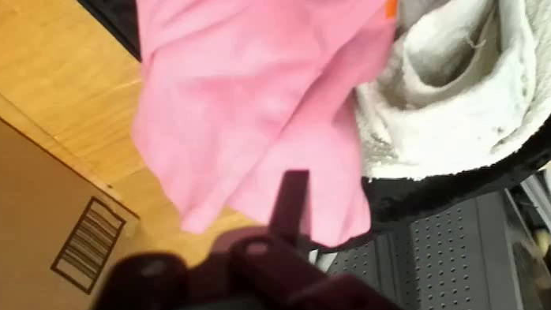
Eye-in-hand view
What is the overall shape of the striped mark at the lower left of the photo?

Roughly rectangular.

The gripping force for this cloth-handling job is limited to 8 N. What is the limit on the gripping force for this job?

8 N.

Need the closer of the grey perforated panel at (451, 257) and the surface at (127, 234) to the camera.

surface at (127, 234)

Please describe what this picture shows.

A blurry close view shows a pink cloth and a white, towel-like cloth at a black edge, with a wooden surface on the left and a perforated grey surface at the lower right.

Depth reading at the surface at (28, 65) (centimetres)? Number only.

46.2

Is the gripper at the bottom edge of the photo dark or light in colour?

The gripper is dark in colour.

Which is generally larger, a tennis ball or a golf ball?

A tennis ball is larger than a golf ball.

